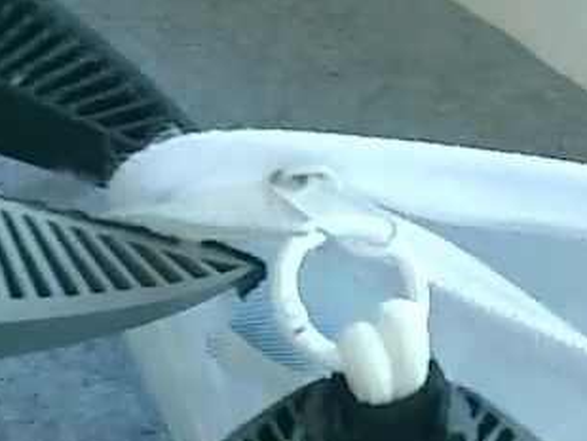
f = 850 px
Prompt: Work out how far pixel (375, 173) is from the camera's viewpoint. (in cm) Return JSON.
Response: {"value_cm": 15.8}

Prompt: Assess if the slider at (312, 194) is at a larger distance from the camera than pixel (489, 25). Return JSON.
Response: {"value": false}

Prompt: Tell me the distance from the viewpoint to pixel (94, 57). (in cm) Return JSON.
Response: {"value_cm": 16.3}

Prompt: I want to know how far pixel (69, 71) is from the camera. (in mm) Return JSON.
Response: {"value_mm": 160}

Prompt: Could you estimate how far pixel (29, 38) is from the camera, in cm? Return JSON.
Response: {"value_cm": 16.0}

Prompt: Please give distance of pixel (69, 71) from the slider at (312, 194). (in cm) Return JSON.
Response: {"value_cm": 4.8}

